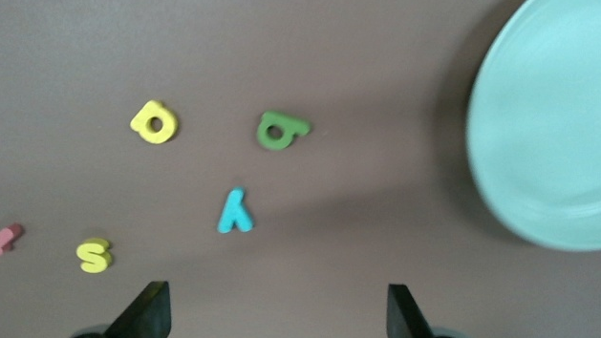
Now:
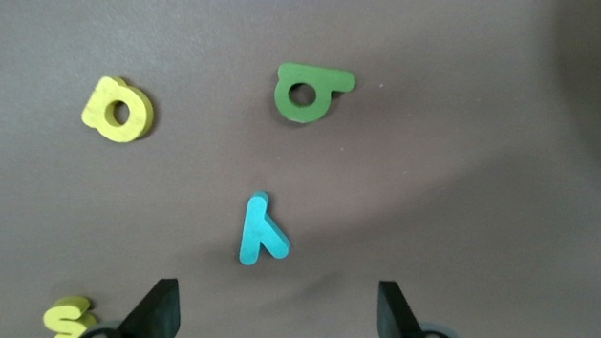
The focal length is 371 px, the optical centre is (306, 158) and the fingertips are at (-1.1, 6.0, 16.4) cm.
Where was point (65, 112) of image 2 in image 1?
[119, 117]
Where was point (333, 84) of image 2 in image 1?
[295, 129]
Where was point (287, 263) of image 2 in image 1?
[249, 234]
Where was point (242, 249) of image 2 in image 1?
[220, 222]
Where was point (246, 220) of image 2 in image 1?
[227, 204]
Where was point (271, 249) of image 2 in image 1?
[240, 225]
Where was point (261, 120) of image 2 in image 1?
[246, 142]
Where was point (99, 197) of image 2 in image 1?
[130, 175]
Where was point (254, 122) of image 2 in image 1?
[242, 143]
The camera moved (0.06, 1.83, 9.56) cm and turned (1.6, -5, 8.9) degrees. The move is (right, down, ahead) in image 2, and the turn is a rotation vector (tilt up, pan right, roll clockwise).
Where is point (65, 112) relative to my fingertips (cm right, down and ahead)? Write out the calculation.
In image 1: (119, 117)
Lens distortion: small
Without the rotation = (119, 117) rotated by (-1.6, 5, -8.9) degrees = (155, 155)
Disparity in x = 155 - 65 = 90 px
Pixels from centre = 155 - 306 = -151 px
Depth = (focal length * move right - pixels from centre * move ahead) / disparity = (371 * 0.06 - (-151) * 9.56) / 90 = (22.26 - (-1443.56)) / 90 = 1465.82 / 90 = 16.3 cm
Right of the camera = (x - centre x) * depth / focal length = (65 - 306) * 16.3 / 371 = -10.6 cm
Down from the camera = (y - centre y) * depth / focal length = (112 - 158) * 16.3 / 371 = -2.0 cm
Offset = (right, down, depth) - fingertips = (-10.6, -2.0, 16.3) - (-1.1, 6.0, 16.4) = (-9.5, -8.0, -0.1) cm
Between the fingers? no
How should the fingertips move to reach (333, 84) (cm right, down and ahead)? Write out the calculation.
In image 1: (295, 129)
Lens distortion: small
Without the rotation = (295, 129) rotated by (-1.6, 5, -8.9) degrees = (324, 139)
Disparity in y = 139 - 84 = 55 px
Pixels from centre = 139 - 158 = -19 px
Depth = (focal length * move down - pixels from centre * move ahead) / disparity = (371 * 1.83 - (-19) * 9.56) / 55 = (678.93 - (-181.64)) / 55 = 860.57 / 55 = 15.6 cm
Right of the camera = (x - centre x) * depth / focal length = (333 - 306) * 15.6 / 371 = 1.1 cm
Down from the camera = (y - centre y) * depth / focal length = (84 - 158) * 15.6 / 371 = -3.1 cm
Offset = (right, down, depth) - fingertips = (1.1, -3.1, 15.6) - (-1.1, 6.0, 16.4) = (2.2, -9.1, -0.8) cm
Between the fingers? no
